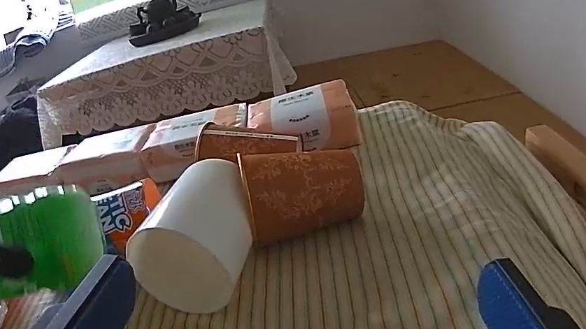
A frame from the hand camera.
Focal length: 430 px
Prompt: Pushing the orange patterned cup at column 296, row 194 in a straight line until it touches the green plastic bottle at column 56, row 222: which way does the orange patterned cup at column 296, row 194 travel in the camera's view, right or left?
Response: Left

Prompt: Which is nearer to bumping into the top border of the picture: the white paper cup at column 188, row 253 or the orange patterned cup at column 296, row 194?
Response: The orange patterned cup

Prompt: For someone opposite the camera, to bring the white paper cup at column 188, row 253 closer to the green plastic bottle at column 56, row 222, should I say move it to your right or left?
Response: Right

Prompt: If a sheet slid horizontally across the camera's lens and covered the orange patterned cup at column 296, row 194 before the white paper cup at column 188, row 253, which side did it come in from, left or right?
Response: Right

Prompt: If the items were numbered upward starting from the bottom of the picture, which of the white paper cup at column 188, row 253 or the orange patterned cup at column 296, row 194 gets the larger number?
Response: The orange patterned cup

